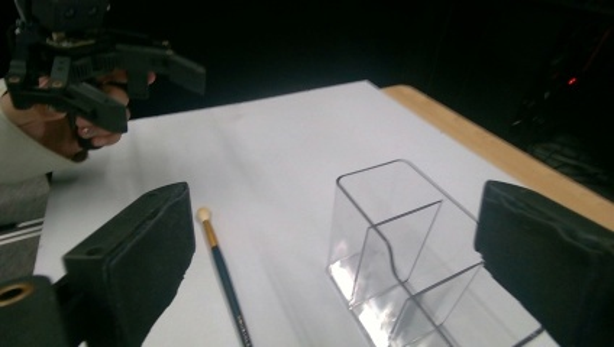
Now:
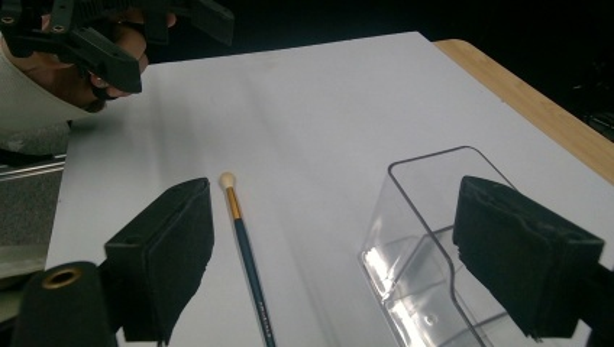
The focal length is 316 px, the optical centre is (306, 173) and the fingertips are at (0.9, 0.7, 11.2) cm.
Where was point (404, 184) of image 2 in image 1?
[353, 195]
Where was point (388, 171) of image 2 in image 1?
[337, 183]
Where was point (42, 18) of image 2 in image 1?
[39, 79]
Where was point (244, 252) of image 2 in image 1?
[221, 275]
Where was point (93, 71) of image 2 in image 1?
[85, 117]
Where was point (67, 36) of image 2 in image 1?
[64, 90]
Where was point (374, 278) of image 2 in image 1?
[342, 287]
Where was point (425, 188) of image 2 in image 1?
[371, 199]
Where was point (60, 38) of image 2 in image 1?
[58, 91]
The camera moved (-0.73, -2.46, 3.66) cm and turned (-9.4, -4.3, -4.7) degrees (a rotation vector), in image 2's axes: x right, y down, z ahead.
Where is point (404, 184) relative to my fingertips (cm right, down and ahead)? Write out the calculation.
In image 1: (353, 195)
Lens distortion: small
With the camera's turn undone = (353, 195) rotated by (9.4, 4.3, 4.7) degrees = (378, 148)
Shift in y = 148 − 184 = -36 px
Pixels from centre = 148 − 173 = -25 px
Depth = (focal length × move down − pixels from centre × move ahead) ÷ shift = (316 × (-2.46) − (-25) × 3.66) ÷ (-36) = (-777.36 − (-91.5)) ÷ (-36) = -685.86 ÷ (-36) = 19.1 cm
Right of the camera = (x − centre x) × depth ÷ focal length = (404 − 306) × 19.1 ÷ 316 = 5.9 cm
Down from the camera = (y − centre y) × depth ÷ focal length = (184 − 173) × 19.1 ÷ 316 = 0.7 cm
Offset = (right, down, depth) − fingertips = (5.9, 0.7, 19.1) − (0.9, 0.7, 11.2) = (5.0, 0.0, 7.9) cm
Would the fingertips close on that exact spot? no
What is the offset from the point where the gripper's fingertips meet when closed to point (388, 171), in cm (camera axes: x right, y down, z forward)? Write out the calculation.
In image 1: (337, 183)
Lens distortion: small
With the camera's turn undone = (337, 183) rotated by (9.4, 4.3, 4.7) degrees = (363, 134)
Shift in y = 134 − 171 = -37 px
Pixels from centre = 134 − 173 = -39 px
Depth = (focal length × move down − pixels from centre × move ahead) ÷ shift = (316 × (-2.46) − (-39) × 3.66) ÷ (-37) = (-777.36 − (-142.74)) ÷ (-37) = -634.62 ÷ (-37) = 17.2 cm
Right of the camera = (x − centre x) × depth ÷ focal length = (388 − 306) × 17.2 ÷ 316 = 4.5 cm
Down from the camera = (y − centre y) × depth ÷ focal length = (171 − 173) × 17.2 ÷ 316 = -0.1 cm
Offset = (right, down, depth) − fingertips = (4.5, -0.1, 17.2) − (0.9, 0.7, 11.2) = (3.6, -0.8, 6.0) cm
Would the fingertips close on that exact spot? no
